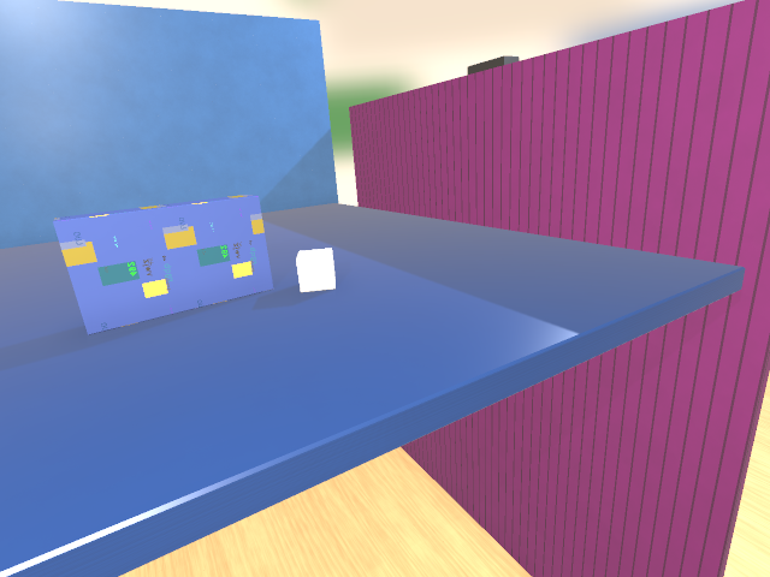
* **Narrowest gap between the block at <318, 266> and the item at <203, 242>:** 0.037 m
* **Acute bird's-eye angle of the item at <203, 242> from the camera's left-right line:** 35 degrees
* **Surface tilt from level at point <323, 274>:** 90 degrees
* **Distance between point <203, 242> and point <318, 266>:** 0.134 m
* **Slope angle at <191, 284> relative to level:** 90 degrees
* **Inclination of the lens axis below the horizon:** 18 degrees
